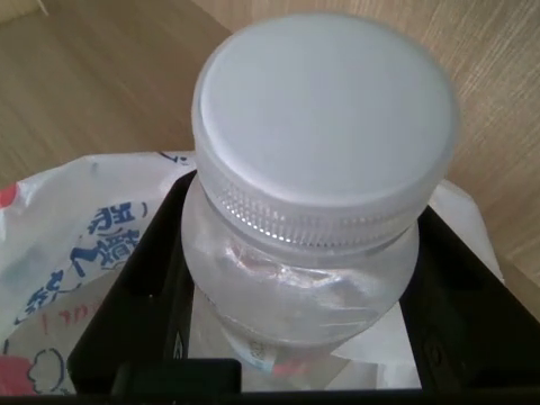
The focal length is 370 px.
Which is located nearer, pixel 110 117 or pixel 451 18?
pixel 451 18

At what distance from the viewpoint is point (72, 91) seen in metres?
0.359

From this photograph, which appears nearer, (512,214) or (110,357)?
(110,357)

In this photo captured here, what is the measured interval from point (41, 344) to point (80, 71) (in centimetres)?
27.4

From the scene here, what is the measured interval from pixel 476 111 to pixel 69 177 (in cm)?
23.0

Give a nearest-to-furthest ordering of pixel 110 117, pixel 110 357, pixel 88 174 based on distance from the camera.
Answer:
pixel 110 357
pixel 88 174
pixel 110 117

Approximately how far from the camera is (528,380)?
0.066 metres

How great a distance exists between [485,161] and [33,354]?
0.308m

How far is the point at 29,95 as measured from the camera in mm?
354

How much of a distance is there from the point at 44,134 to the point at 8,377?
0.209 meters

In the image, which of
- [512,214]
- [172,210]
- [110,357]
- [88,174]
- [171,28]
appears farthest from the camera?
[171,28]

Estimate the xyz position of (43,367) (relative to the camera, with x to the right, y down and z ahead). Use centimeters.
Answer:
(-14.1, 10.2, 22.2)

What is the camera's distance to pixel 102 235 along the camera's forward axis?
211 mm

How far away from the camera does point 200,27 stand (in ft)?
1.358

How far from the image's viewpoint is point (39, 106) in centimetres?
34.8

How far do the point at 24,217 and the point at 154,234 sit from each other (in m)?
0.126

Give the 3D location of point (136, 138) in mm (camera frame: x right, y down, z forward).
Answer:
(-121, -58, 331)

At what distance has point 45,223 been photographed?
0.603 ft

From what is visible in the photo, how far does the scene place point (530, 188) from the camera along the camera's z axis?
0.221 metres

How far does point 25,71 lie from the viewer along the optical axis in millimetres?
372

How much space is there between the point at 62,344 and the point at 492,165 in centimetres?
29.3

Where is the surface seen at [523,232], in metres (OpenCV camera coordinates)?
(0.164, 0.019, 0.244)

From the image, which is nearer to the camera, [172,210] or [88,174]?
[172,210]
